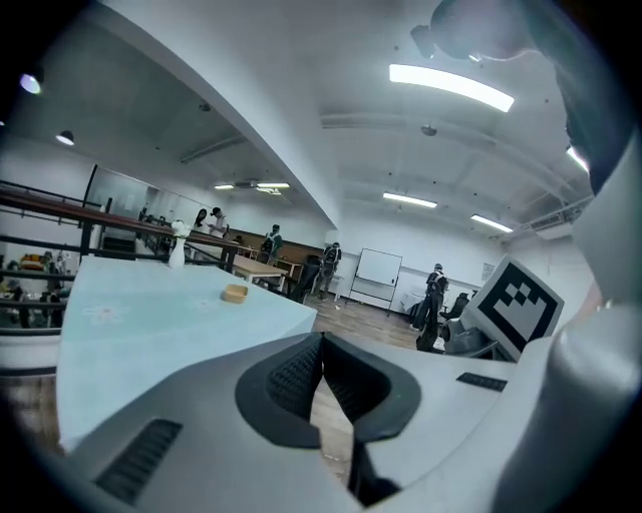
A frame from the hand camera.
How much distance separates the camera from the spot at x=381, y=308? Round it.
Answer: Roughly 4.3 m.
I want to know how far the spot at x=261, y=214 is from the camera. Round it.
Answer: Roughly 5.7 m.
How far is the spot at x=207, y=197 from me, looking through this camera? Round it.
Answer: Roughly 5.5 m.
